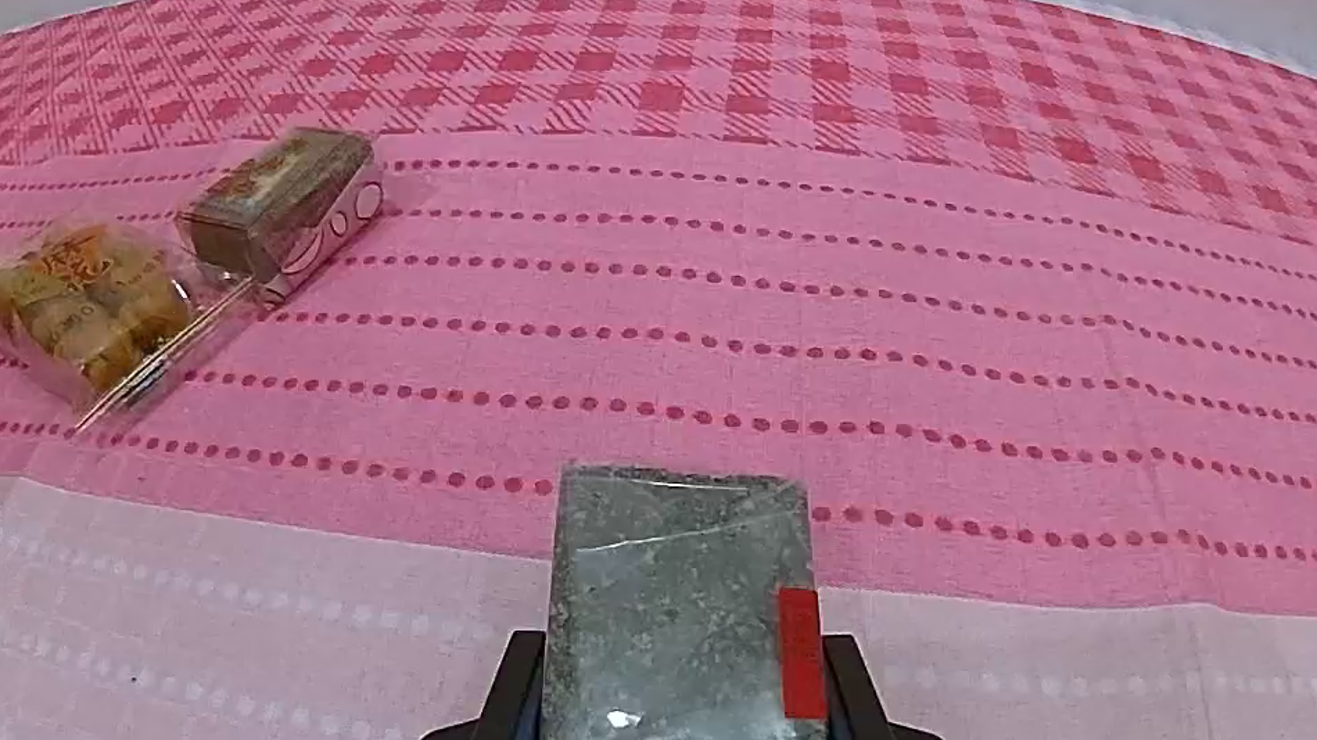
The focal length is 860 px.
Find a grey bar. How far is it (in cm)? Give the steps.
Location: (677, 683)
Opposite edges: (542, 689), (825, 709)
Size in pixels = √((825 − 542)² + (709 − 689)²) = 284 px
True size ≈ 3.3 cm
Depth = focal length × true size ÷ size in pixels = 860 × 3.3 ÷ 284 = 10.0 cm
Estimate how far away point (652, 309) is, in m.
0.178
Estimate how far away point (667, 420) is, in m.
0.159
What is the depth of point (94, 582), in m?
0.133
